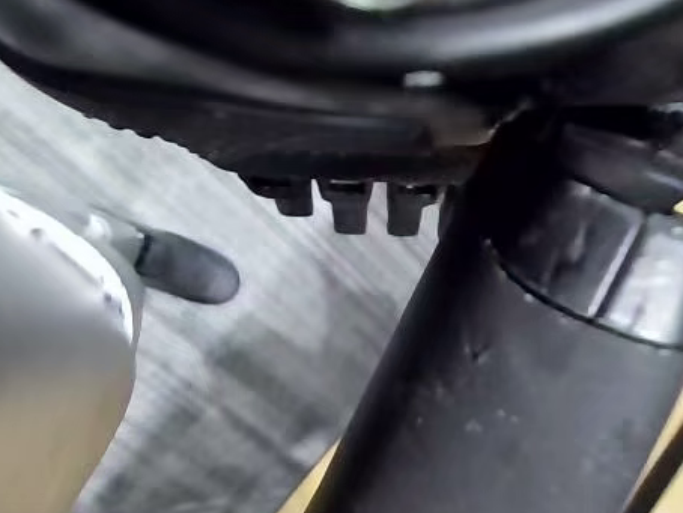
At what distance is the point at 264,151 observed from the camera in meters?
0.070

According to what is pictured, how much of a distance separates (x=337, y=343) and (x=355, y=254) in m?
0.131

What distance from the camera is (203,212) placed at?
605mm

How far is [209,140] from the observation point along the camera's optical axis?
0.222ft

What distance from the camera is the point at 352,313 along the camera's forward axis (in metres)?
0.649

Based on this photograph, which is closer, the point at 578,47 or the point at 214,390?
the point at 578,47

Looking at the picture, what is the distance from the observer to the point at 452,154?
6.3 centimetres

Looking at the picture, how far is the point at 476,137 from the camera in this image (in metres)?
0.056

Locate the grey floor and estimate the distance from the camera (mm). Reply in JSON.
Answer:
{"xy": [247, 363], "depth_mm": 620}

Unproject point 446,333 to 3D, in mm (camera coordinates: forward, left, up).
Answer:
(53, -13, -9)

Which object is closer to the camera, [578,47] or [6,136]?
[578,47]

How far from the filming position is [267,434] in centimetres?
63.1

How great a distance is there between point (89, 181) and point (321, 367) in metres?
0.365

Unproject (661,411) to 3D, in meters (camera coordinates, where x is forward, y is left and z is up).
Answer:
(0.047, -0.037, -0.018)

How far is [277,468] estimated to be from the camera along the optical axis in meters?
0.636

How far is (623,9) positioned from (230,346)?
619 mm

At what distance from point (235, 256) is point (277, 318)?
0.323ft
